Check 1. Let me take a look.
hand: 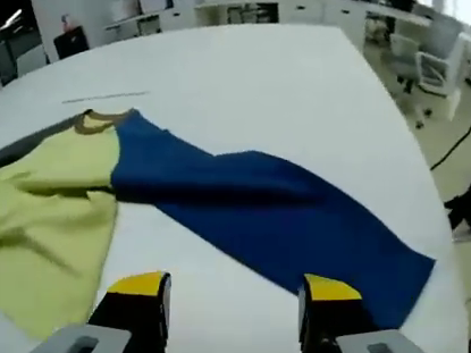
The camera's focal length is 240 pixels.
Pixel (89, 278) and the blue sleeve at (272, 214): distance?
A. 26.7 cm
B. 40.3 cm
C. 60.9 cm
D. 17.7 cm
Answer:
D
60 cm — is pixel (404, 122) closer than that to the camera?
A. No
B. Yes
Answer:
B
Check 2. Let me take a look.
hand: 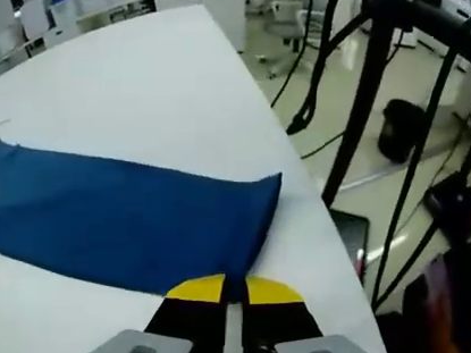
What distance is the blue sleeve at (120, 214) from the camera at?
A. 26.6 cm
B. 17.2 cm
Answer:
B
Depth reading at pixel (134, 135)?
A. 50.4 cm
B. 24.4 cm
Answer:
B
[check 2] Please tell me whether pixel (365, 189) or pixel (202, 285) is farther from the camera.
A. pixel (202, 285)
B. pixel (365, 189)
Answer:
B
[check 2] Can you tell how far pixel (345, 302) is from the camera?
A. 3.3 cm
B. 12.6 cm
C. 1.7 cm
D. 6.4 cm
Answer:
B
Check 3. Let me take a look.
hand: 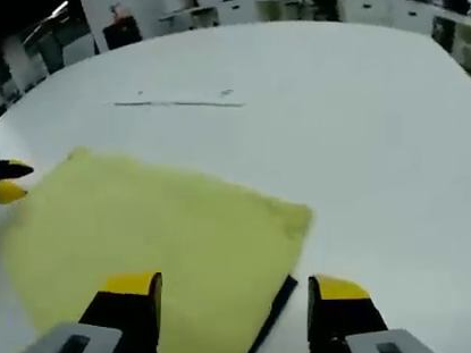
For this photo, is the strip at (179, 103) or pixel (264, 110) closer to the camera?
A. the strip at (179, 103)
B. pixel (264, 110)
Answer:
B
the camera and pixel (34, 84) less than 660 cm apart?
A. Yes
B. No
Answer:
A
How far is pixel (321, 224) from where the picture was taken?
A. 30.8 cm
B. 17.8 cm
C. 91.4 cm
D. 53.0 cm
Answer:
B
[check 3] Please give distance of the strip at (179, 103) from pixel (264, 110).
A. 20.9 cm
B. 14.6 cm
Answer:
B
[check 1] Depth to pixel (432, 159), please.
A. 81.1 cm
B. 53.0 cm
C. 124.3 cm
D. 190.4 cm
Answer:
C
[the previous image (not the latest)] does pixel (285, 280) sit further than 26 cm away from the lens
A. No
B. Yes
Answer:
A
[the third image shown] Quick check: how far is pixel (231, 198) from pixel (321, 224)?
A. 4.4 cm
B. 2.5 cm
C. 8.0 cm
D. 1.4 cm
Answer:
C
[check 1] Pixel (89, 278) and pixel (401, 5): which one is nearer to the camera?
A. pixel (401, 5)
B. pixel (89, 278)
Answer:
B
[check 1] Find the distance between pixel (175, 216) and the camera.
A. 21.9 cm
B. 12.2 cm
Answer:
A
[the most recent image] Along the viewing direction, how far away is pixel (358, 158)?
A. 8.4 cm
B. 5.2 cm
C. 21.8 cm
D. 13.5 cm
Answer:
C
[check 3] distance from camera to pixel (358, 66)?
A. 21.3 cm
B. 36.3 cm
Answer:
B
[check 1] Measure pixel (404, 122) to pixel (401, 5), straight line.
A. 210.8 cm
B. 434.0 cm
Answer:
B
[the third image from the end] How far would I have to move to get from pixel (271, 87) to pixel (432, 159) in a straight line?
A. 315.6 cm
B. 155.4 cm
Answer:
B
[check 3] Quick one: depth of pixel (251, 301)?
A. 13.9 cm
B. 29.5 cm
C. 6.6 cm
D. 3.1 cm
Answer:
A
